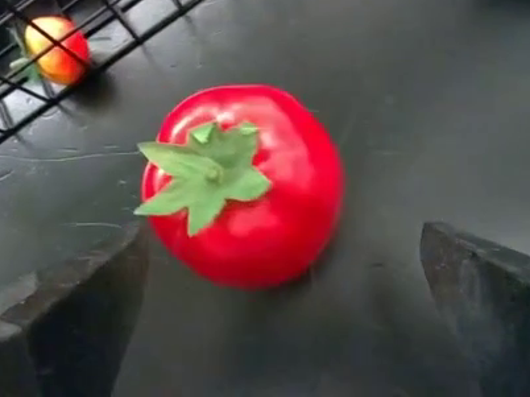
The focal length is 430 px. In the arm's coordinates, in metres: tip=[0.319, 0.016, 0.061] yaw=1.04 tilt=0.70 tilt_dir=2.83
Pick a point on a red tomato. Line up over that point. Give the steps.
Red tomato: at (243, 178)
Spot straight below the gripper: (294, 248)
Error right in the picture ≈ -0.012 m
Error up in the picture ≈ 0.017 m
Picture right, in the arm's axes = (cos(yaw), sin(yaw)) = (cos(1.04), sin(1.04)) = (0.506, 0.862)
Picture up, in the arm's axes = (-sin(yaw), cos(yaw)) = (-0.862, 0.506)
Move = error right * picture right + error up * picture up = -0.012 * (0.506, 0.862) + 0.017 * (-0.862, 0.506) = (-0.021, -0.002) m
Goal = tip + move = (0.319, 0.016) + (-0.021, -0.002) = (0.298, 0.014) m
Distance to move = sqrt((-0.021)^2 + (-0.002)^2) = 0.021 m
Already lined up (within 0.02 m)? 0.021 >= 0.02, so no
